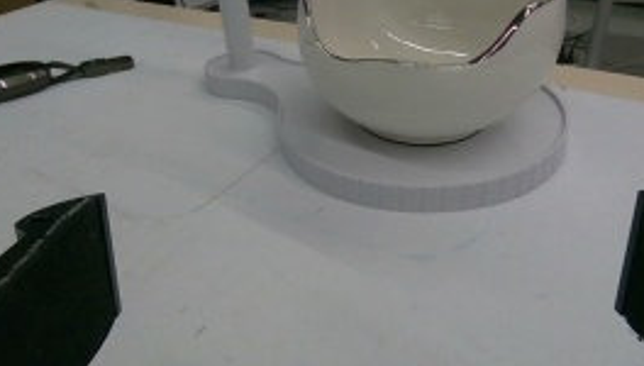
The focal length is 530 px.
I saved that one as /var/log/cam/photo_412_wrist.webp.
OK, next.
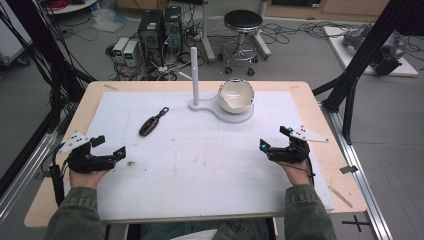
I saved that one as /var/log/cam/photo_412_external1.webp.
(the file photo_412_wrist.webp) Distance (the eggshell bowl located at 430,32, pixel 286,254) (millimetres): 163
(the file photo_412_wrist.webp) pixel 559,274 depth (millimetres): 217
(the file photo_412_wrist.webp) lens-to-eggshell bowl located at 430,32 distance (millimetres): 313
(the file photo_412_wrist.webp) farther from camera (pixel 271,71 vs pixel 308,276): pixel 271,71
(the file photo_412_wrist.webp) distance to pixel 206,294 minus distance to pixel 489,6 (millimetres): -74
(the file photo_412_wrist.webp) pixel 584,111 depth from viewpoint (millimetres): 326
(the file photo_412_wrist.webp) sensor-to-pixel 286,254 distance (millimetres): 236
